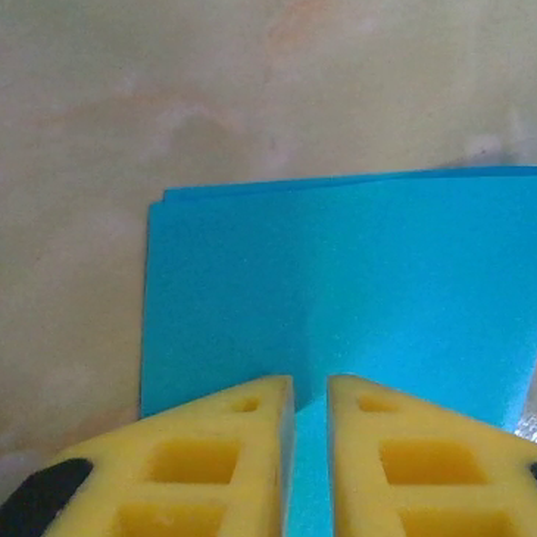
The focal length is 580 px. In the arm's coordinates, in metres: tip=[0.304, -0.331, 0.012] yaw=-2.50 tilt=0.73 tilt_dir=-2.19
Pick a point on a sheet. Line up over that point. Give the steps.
Sheet: at (374, 275)
Where the gripper would land: (306, 367)
Gap right in the image ≈ 0.012 m
Gap up in the image ≈ 0.015 m
Image right, in the arm's axes = (cos(yaw), sin(yaw)) = (cos(-2.50), sin(-2.50)) = (-0.801, -0.598)
Image up, in the arm's axes = (-sin(yaw), cos(yaw)) = (0.598, -0.801)
Move = gap right × image right + gap up × image up = 0.012 × (-0.801, -0.598) + 0.015 × (0.598, -0.801) = (-0.001, -0.019) m
Goal = tip + move = (0.304, -0.331) + (-0.001, -0.019) = (0.303, -0.350) m
Length of the move = √((-0.001)² + (-0.019)²) = 0.019 m
Lined up to begin with (within 0.02 m)? 0.019 < 0.02, so yes
